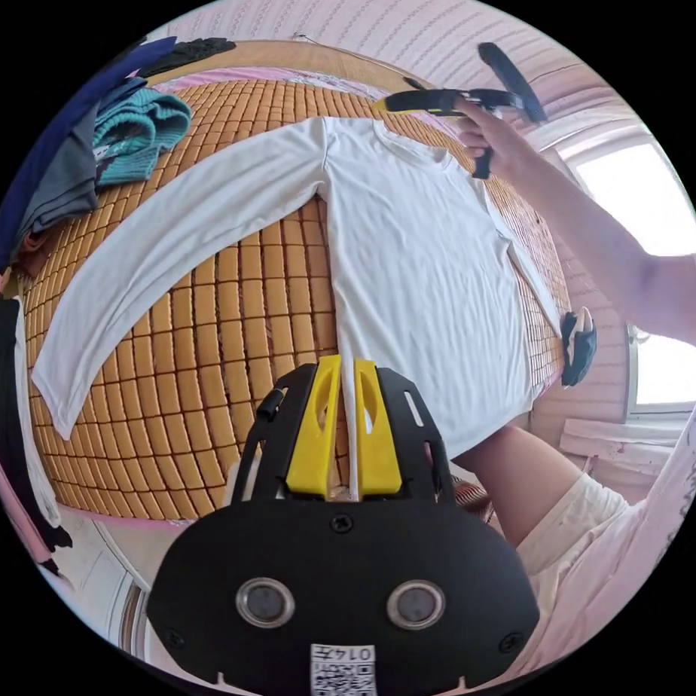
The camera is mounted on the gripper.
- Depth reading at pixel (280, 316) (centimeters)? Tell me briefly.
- It's about 22.5 cm away.
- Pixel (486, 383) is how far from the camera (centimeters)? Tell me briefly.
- It's about 35.4 cm away.
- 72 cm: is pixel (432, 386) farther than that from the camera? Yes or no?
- no
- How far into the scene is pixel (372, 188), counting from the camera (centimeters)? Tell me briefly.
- Roughly 29.7 cm from the viewpoint.
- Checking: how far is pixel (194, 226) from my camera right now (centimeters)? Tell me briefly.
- About 18.8 cm from the camera.
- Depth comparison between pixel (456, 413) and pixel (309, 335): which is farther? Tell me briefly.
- Pixel (456, 413), it's more distant.
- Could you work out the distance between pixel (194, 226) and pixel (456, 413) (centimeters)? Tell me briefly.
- I'd say 45.8 cm.
